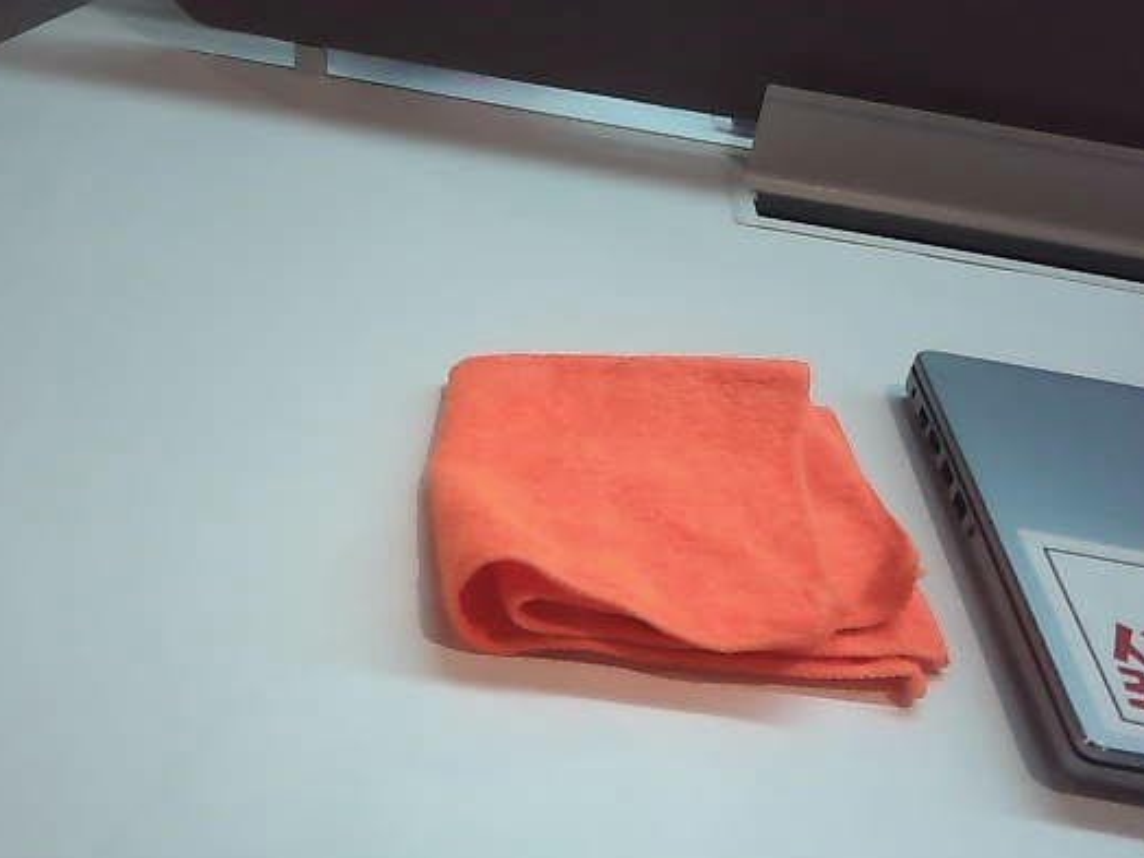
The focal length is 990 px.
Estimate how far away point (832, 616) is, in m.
0.299
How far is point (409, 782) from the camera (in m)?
0.250
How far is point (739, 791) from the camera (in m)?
0.262
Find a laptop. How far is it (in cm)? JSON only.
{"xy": [1051, 463], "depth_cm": 37.5}
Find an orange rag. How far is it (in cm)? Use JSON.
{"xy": [642, 511], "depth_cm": 33.3}
